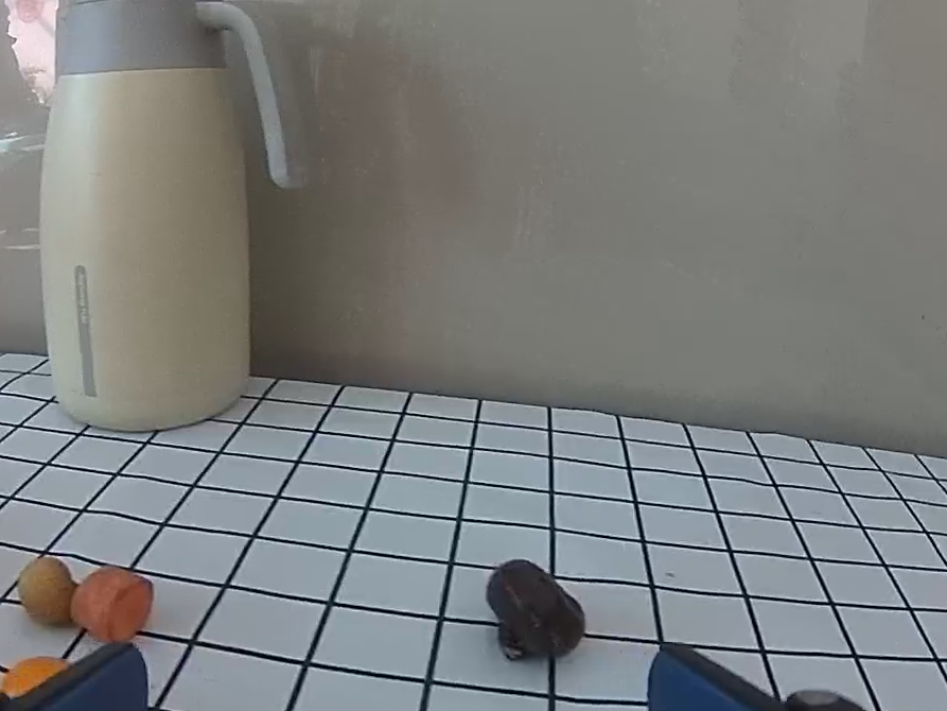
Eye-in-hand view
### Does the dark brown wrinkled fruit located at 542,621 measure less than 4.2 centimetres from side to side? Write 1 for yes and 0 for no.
1

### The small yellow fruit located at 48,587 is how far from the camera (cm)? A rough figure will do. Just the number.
29

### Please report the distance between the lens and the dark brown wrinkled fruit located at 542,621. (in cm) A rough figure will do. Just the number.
28

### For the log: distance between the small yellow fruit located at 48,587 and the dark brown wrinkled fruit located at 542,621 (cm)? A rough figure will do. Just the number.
19

